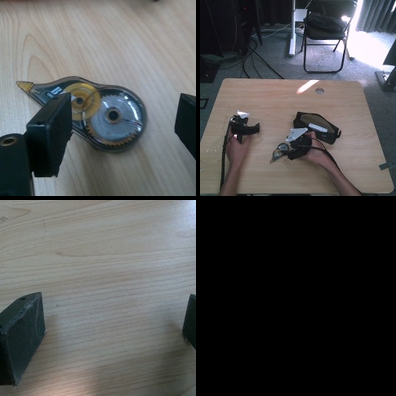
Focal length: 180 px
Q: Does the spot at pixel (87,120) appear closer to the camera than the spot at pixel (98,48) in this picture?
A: yes
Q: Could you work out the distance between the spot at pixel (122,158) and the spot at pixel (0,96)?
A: Around 10.8 cm.
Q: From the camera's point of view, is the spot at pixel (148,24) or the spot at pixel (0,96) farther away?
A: The spot at pixel (148,24) lies farther out.
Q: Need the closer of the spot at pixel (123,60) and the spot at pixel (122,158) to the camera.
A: The spot at pixel (122,158) is closer.
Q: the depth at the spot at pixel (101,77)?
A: That's 15.7 cm.
